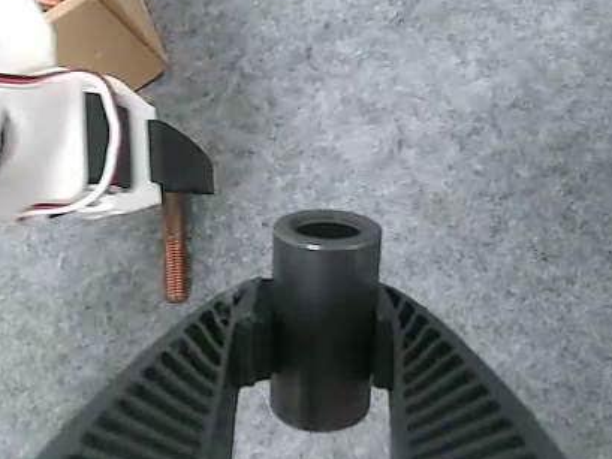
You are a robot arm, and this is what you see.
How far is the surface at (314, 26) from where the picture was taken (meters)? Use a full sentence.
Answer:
The surface at (314, 26) is at a depth of 0.339 m.
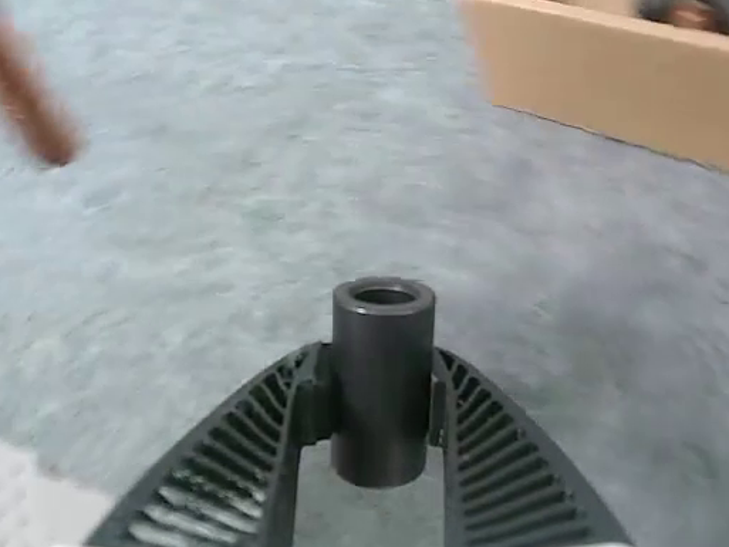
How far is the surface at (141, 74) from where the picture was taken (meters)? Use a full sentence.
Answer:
The surface at (141, 74) is at a depth of 0.430 m.
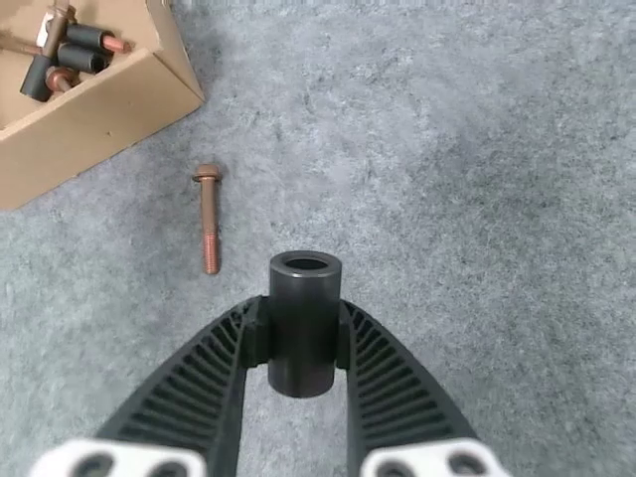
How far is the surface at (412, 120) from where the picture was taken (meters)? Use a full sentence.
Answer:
The surface at (412, 120) is at a depth of 0.293 m.
